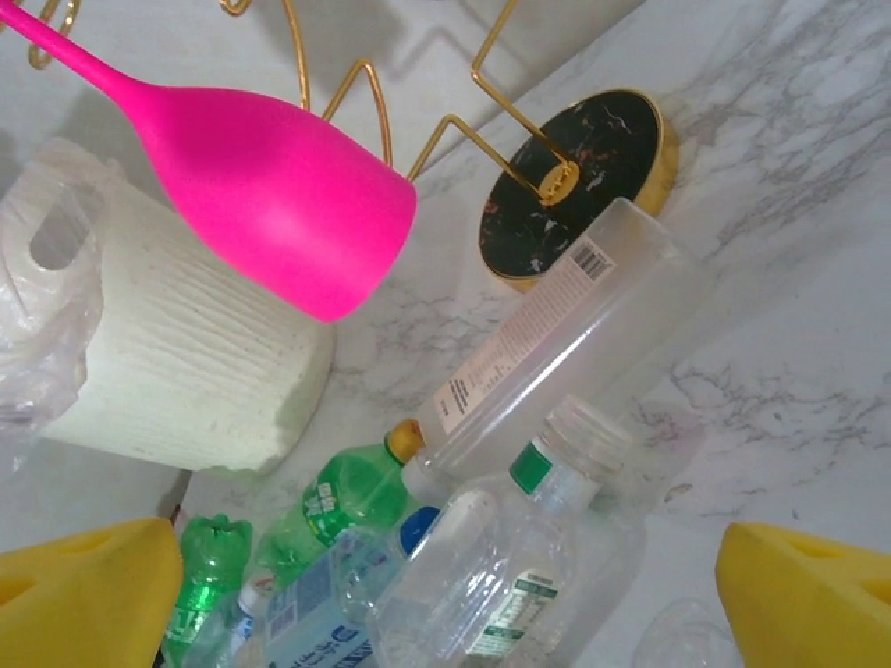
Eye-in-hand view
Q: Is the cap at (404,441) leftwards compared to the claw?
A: Yes
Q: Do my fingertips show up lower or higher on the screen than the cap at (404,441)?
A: Lower
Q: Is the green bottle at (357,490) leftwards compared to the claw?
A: Yes
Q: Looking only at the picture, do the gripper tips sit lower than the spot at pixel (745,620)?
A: No
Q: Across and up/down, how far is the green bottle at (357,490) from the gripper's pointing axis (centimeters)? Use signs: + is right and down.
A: -6.0, 16.6
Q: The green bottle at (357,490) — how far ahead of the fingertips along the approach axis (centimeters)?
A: 21.2
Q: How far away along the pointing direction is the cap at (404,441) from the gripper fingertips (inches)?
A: 8.6
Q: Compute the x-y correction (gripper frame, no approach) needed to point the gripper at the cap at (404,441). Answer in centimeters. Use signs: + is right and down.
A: -2.9, 13.3
